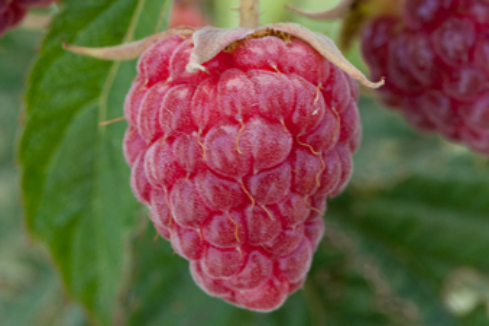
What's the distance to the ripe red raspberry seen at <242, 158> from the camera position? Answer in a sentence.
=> The scene depth at the ripe red raspberry seen at <242, 158> is 4.8 inches.
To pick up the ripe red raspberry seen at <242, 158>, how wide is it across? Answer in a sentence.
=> The real-world width of the ripe red raspberry seen at <242, 158> is close to 0.8 inches.
